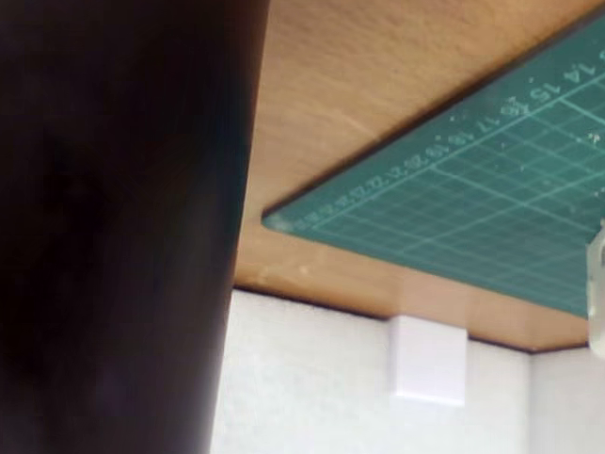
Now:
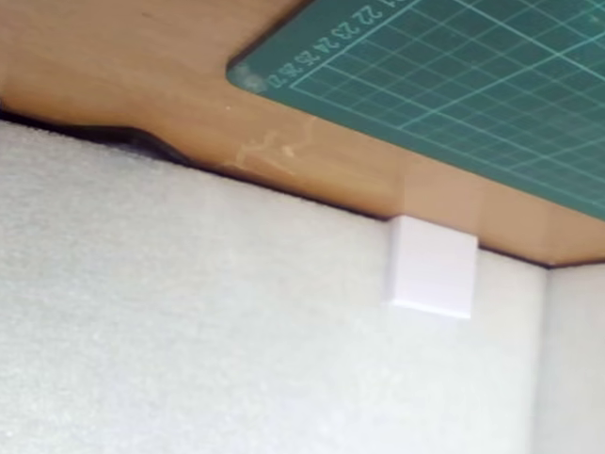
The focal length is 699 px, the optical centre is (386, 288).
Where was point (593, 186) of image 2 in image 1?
[561, 290]
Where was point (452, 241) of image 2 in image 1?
[444, 335]
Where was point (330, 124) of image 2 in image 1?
[342, 251]
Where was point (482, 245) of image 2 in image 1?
[471, 336]
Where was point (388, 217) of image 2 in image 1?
[387, 317]
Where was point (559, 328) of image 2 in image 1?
[544, 409]
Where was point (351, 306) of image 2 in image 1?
[358, 399]
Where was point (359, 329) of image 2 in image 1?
[367, 419]
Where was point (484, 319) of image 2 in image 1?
[476, 404]
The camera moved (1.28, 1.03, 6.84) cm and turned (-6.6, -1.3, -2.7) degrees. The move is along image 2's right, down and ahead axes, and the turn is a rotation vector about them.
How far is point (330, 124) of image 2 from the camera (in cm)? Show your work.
Match in image 1: (342, 251)
Lens distortion: small
With the camera's turn undone = (342, 251) rotated by (6.6, 1.3, 2.7) degrees = (361, 168)
Parallax in y = 168 - 124 = 44 px
Pixels from centre = 168 - 288 = -120 px
Depth = (focal length * move down - pixels from centre * move ahead) / parallax = (699 * 1.03 - (-120) * 6.84) / 44 = (719.97 - (-820.8)) / 44 = 1540.77 / 44 = 35.0 cm
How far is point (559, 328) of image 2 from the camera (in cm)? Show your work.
Match in image 1: (544, 409)
Lens distortion: small
With the camera's turn undone = (544, 409) rotated by (6.6, 1.3, 2.7) degrees = (555, 335)
Parallax in y = 335 - 328 = 7 px, too small to triangulate
Depth by eye ≈ 58.0 cm
